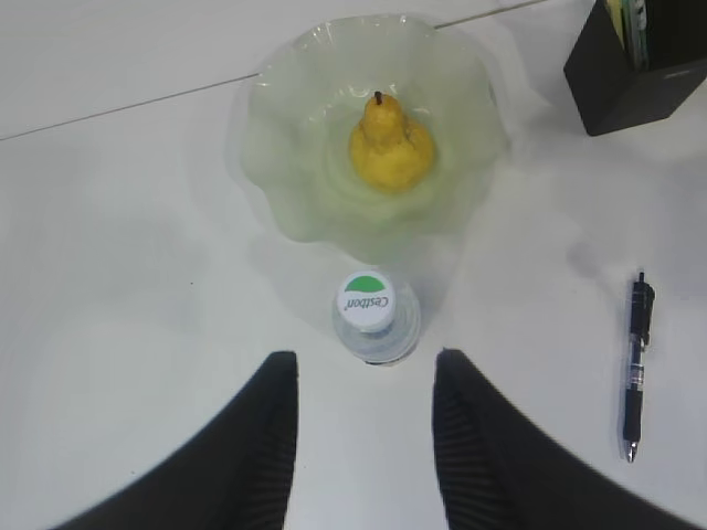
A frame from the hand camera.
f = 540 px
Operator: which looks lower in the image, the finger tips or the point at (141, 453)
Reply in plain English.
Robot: In the image, the point at (141, 453) appears lower than the finger tips.
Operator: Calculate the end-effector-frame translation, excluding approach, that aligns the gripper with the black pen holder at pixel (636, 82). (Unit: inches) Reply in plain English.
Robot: Correction is 7.9 in to the right and 1.6 in up.
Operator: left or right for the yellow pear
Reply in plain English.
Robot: Right for the yellow pear.
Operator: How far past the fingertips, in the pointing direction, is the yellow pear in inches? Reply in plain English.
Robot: Roughly 12.9 in ahead of the tips.
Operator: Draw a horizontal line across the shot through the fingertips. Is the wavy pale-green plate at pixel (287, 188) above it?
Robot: Yes.
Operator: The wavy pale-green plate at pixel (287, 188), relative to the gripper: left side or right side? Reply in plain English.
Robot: I'm going with left.
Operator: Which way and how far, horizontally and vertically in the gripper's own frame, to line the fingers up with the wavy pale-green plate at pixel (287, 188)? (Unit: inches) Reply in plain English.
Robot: The sideways and vertical offset from the gripper's axis to the wavy pale-green plate at pixel (287, 188) is 2.4 in to the left and 1.8 in down.
